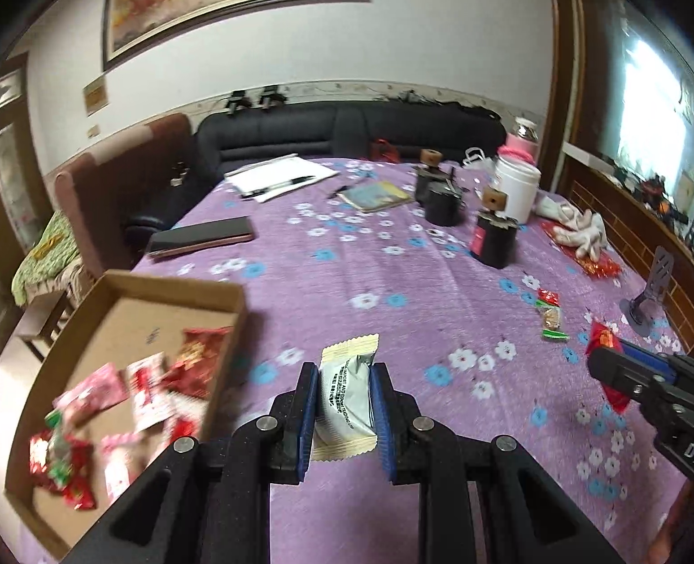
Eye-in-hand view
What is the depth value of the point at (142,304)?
Around 25.1 centimetres.
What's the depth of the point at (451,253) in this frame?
Around 33.5 centimetres.
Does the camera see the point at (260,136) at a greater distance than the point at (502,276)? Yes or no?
Yes.
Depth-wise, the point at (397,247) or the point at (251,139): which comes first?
The point at (397,247).
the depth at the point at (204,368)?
Around 18.8 centimetres.
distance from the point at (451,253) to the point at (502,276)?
Around 7.3 centimetres.
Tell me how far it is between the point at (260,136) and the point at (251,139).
Around 5.3 centimetres.
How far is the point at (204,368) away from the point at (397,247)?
Around 25.9 centimetres.
